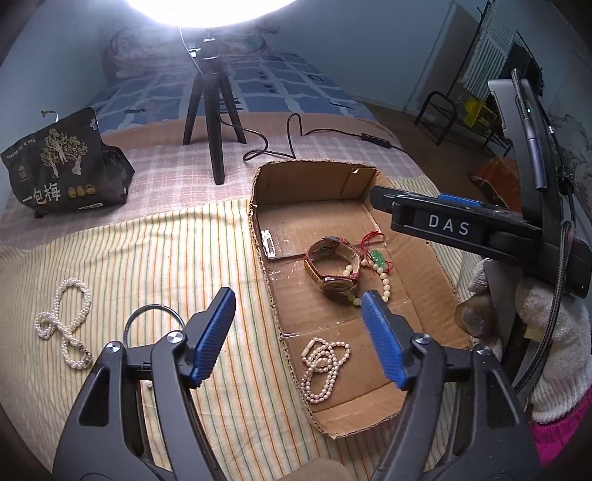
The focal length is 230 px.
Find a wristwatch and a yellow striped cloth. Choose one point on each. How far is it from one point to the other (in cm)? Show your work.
Wristwatch: pixel (329, 246), depth ≈ 24.8 cm
Yellow striped cloth: pixel (175, 259), depth ≈ 22.1 cm
Offset in the image plane ≈ 16.7 cm
Depth offset = 24.8 - 22.1 = 2.7 cm
Straight-line distance = √(offset in the image plane² + depth offset²) = √(16.7² + 2.7²) = 16.9 cm
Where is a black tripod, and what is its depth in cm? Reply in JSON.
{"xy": [212, 80], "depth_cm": 22.8}
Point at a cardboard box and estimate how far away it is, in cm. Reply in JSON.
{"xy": [303, 201], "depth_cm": 29.6}
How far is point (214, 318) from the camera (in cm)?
9.1
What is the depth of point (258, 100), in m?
0.527
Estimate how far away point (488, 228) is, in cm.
8.0
